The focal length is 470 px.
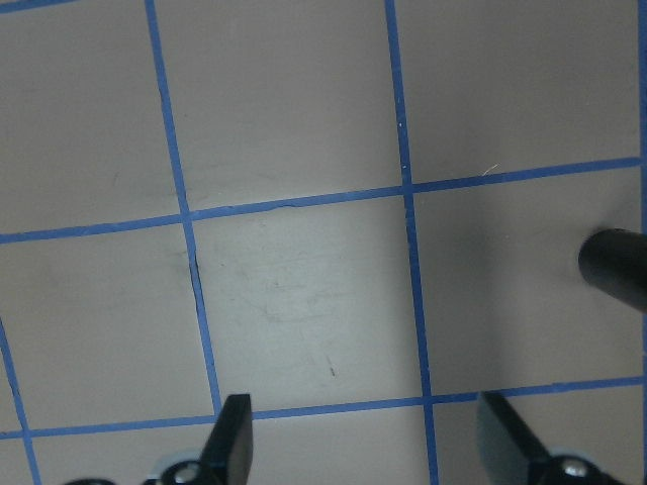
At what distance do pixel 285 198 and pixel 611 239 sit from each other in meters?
0.326

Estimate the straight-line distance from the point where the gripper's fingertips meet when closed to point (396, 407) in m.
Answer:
0.398

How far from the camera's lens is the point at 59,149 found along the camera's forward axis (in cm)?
50.3

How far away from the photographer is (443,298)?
507 mm

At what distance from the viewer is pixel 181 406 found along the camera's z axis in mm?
545

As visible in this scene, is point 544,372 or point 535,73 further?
point 544,372

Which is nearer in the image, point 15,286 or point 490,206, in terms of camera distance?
point 490,206

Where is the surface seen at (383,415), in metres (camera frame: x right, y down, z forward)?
(0.064, 0.199, 0.533)

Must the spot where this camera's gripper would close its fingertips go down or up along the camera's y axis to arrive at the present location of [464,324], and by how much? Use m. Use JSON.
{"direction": "down", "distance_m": 0.032}

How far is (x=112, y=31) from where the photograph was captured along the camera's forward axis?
48.0 cm

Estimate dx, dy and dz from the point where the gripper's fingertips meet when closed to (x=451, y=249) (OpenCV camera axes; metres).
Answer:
(0.120, -0.051, 0.338)

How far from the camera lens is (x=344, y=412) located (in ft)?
1.757

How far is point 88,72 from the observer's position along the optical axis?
48.8 cm

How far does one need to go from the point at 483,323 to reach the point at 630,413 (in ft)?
0.641

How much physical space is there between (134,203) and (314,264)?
0.678 ft

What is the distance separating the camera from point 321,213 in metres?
0.500

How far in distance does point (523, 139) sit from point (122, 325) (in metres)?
0.480

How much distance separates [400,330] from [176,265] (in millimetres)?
259

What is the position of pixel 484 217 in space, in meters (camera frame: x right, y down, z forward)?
(0.165, -0.025, 0.491)

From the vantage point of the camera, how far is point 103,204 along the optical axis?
0.511m

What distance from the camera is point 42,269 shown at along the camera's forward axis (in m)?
0.527

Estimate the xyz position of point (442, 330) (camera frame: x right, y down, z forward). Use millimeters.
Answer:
(125, 98, 513)

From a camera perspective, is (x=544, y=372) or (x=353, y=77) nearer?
(x=353, y=77)

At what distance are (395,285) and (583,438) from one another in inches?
10.90

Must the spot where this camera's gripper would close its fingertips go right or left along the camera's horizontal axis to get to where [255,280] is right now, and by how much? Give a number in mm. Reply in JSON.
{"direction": "left", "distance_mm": 92}
